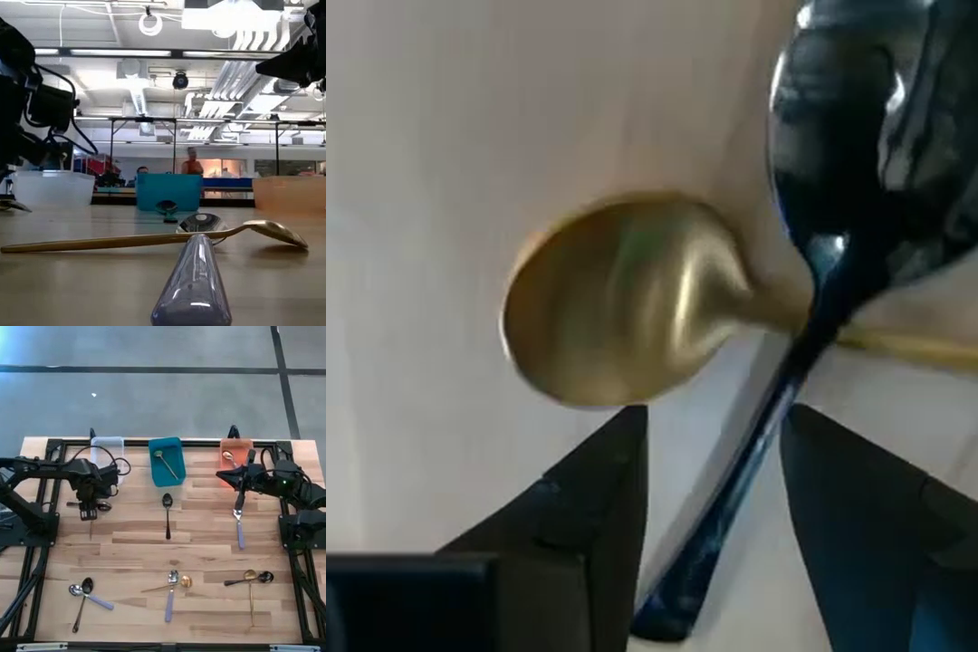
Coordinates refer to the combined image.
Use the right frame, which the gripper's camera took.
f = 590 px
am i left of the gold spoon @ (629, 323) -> No.
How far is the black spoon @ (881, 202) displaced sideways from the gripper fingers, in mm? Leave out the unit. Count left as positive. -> -19
